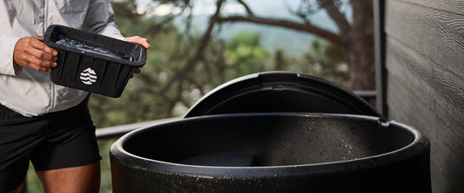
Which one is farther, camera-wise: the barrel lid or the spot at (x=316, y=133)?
The barrel lid.
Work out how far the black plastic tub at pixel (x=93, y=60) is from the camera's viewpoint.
2.39 metres.
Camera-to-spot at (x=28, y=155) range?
2.73 metres.
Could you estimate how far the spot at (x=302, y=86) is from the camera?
3.05 metres.
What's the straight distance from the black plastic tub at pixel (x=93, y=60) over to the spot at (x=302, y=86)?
0.93 metres.
